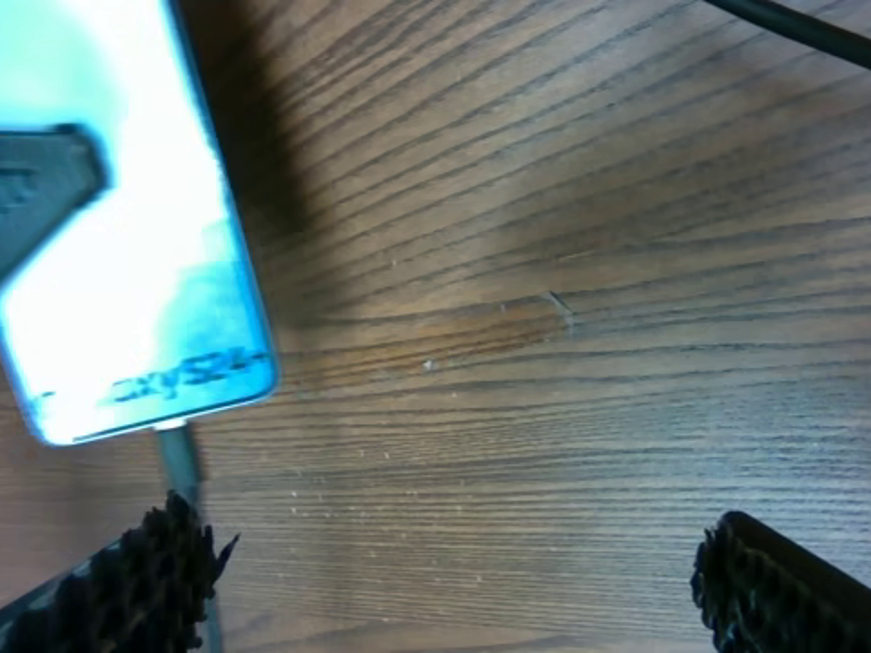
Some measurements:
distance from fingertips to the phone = 5.1 inches
